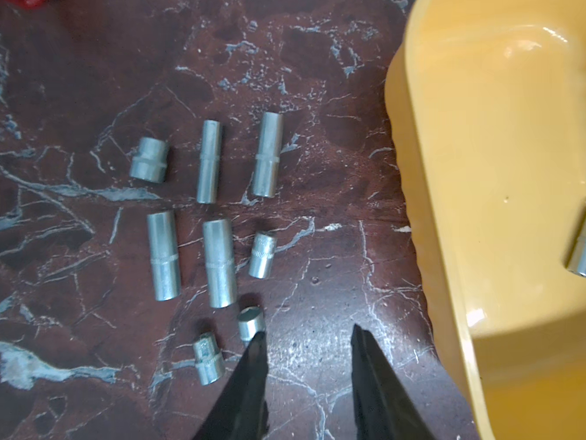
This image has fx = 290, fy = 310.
Query: Camera view: the small socket at <264, 247> left or right of the gripper?
Result: left
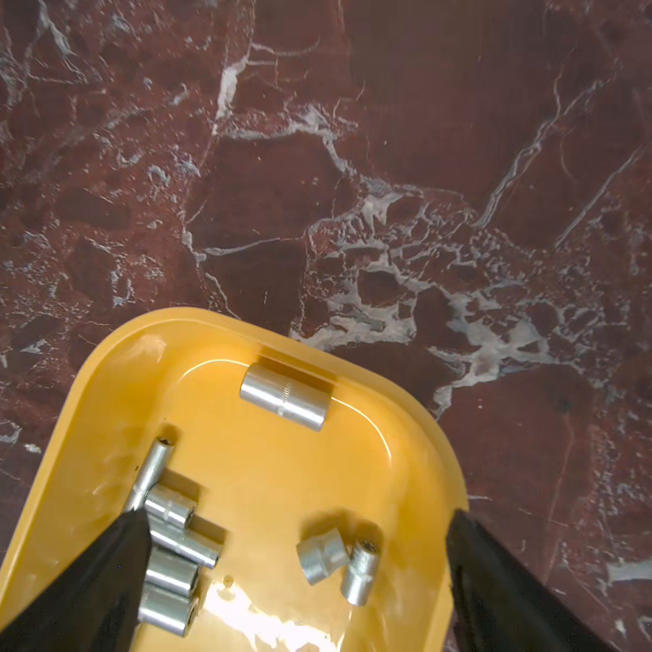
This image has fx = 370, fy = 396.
Query: Camera view: the steel socket at <320, 551> left or right of the gripper?
Result: right
